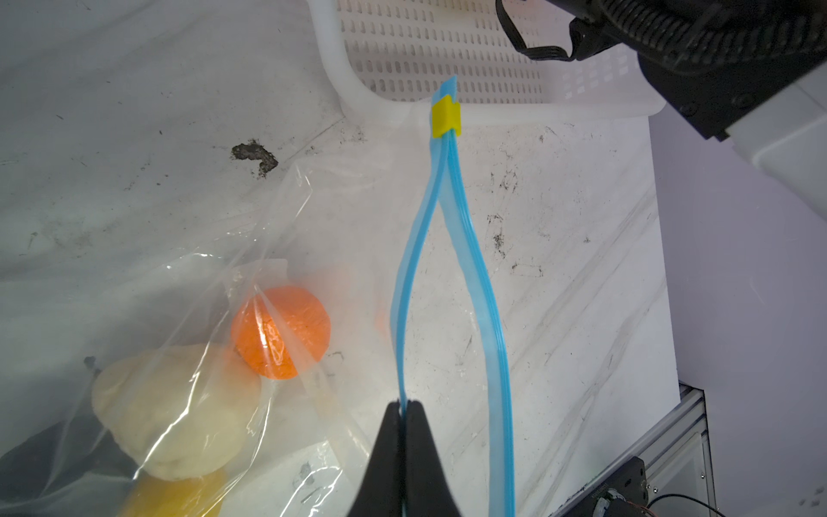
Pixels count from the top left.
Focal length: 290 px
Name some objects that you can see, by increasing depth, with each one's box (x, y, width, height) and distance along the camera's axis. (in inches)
beige round object: [92, 344, 169, 137]; 7.1 in
yellow object: [118, 469, 109, 48]; 7.2 in
orange ball: [231, 286, 100, 94]; 7.9 in
dark object: [231, 139, 48, 40]; 8.9 in
dark object: [563, 457, 85, 60]; 16.6 in

